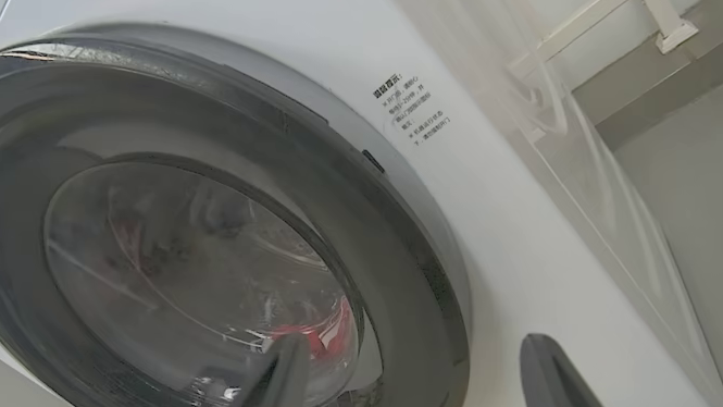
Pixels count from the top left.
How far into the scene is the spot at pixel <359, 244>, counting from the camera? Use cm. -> It's roughly 34.3 centimetres from the lens.
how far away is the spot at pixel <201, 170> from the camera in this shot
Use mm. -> The camera is 367 millimetres from the spot at pixel <201, 170>.
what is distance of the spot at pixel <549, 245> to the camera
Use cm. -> Around 35.2 centimetres.
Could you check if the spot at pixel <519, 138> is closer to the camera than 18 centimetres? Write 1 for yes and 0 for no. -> 0
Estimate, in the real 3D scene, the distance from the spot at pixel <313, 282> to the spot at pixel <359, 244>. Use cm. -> Close to 16.2 centimetres.
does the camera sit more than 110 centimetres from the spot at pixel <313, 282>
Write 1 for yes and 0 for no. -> 0
